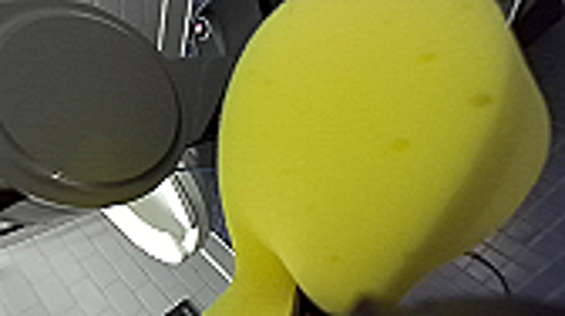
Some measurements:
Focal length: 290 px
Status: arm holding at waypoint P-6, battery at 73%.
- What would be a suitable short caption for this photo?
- A yellow sponge up close in front of grey tiles.
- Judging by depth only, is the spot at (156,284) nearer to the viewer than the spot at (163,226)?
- No.
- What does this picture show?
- A large yellow sponge-like object is seen close up beside a round dark grey part, with grey tiles and a shiny white object behind them.
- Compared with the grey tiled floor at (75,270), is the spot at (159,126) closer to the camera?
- Yes.
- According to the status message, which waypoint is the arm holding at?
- Waypoint P-6
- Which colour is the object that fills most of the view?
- It is yellow.
